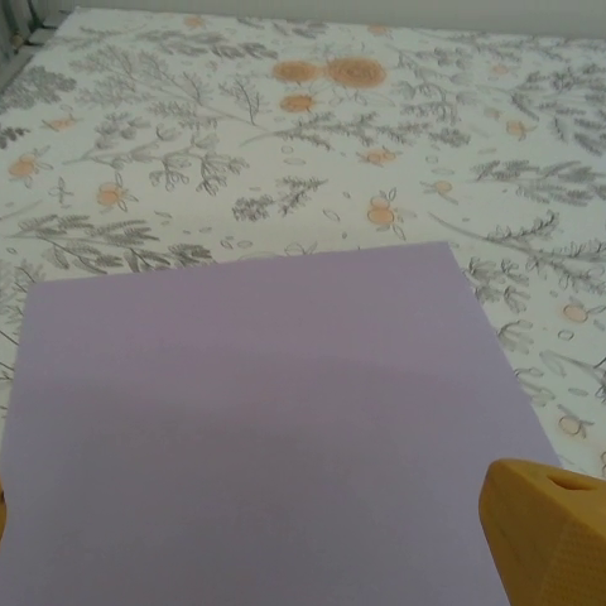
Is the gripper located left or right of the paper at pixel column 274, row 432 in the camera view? Left
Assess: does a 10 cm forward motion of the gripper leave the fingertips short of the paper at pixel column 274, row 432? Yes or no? No
